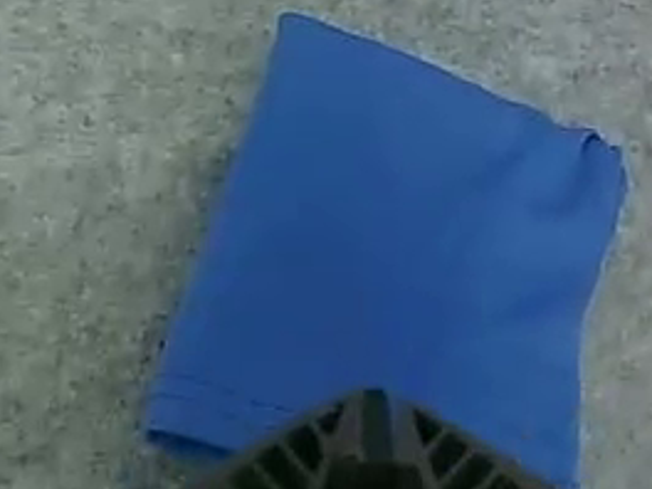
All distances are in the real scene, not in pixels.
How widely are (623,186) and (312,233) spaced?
117 mm

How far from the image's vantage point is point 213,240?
354 mm

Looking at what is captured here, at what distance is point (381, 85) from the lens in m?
0.396

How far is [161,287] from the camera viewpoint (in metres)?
0.370

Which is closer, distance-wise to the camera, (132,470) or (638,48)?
(132,470)

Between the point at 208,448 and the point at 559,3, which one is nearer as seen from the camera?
the point at 208,448

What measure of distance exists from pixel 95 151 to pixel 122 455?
0.103 meters

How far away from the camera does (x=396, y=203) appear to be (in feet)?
1.243

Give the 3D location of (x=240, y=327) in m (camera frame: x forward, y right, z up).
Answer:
(0.344, -0.026, -0.025)

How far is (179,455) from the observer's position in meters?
0.348

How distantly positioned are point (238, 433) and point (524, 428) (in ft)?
0.302

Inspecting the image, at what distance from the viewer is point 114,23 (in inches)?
15.91

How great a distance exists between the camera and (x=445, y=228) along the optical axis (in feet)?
1.246

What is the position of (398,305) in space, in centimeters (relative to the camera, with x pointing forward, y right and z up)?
(36.3, 2.4, -2.0)

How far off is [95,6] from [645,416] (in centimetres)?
24.6

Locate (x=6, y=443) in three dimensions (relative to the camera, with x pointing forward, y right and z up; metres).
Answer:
(0.339, -0.093, -0.058)

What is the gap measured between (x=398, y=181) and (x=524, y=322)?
64 millimetres

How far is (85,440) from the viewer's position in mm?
345

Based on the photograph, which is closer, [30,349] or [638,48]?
[30,349]

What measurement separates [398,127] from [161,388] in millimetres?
126

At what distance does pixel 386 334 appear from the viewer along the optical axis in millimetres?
357
